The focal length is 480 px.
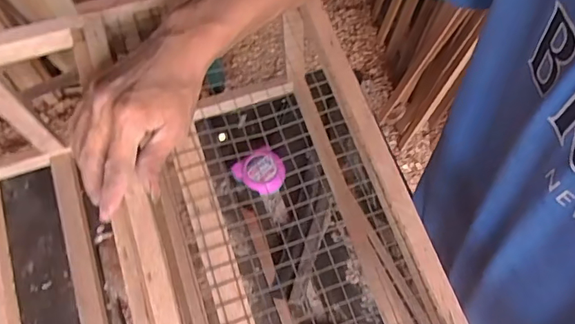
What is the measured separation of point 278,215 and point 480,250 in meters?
0.36

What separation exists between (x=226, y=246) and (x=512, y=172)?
22.2 centimetres

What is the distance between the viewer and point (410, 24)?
154.7 centimetres

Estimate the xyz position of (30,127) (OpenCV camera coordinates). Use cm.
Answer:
(-29.9, -3.9, 58.6)

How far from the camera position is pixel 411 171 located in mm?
1460

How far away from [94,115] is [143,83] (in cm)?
4.4

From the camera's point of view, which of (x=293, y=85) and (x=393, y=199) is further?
(x=293, y=85)

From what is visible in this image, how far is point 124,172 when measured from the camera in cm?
37.9

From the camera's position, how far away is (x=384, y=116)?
149.4cm

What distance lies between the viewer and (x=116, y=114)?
0.36m

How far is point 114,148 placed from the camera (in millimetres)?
372

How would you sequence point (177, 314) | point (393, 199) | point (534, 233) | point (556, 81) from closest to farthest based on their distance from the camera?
point (556, 81) < point (534, 233) < point (177, 314) < point (393, 199)

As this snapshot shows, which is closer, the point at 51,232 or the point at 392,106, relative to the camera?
the point at 51,232

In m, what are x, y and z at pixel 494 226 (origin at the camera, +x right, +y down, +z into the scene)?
(0.165, 0.051, 0.365)

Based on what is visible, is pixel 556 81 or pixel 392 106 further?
pixel 392 106

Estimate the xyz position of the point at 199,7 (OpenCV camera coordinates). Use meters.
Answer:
(-0.071, -0.124, 0.403)

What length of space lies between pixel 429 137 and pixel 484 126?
1167 mm

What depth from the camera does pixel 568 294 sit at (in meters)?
0.30

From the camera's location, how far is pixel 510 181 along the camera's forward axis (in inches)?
13.03

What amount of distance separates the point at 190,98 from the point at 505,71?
0.796 feet

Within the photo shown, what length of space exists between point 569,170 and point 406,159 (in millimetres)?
1222

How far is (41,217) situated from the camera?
703 mm

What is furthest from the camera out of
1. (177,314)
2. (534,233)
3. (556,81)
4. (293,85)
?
(293,85)
